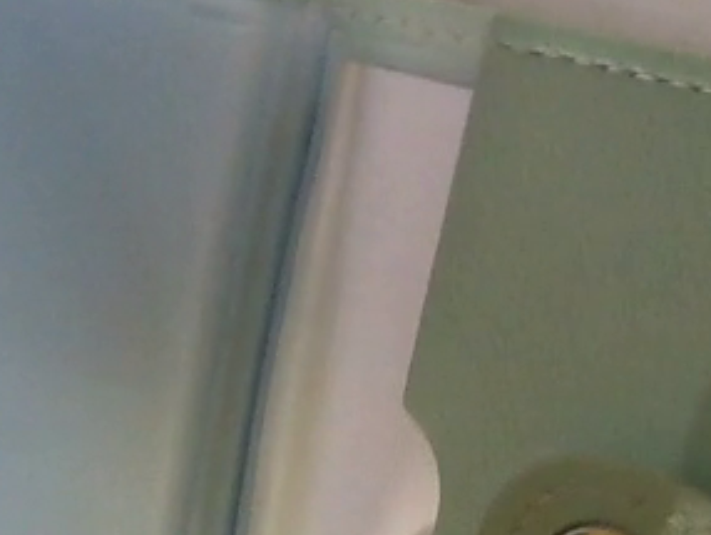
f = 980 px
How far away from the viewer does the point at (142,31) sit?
10.4 cm

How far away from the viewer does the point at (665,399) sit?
9.3 cm

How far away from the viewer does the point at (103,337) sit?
10.9 cm

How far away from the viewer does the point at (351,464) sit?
11.2 cm

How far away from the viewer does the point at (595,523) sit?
9.1 cm

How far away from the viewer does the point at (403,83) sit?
10.4 cm

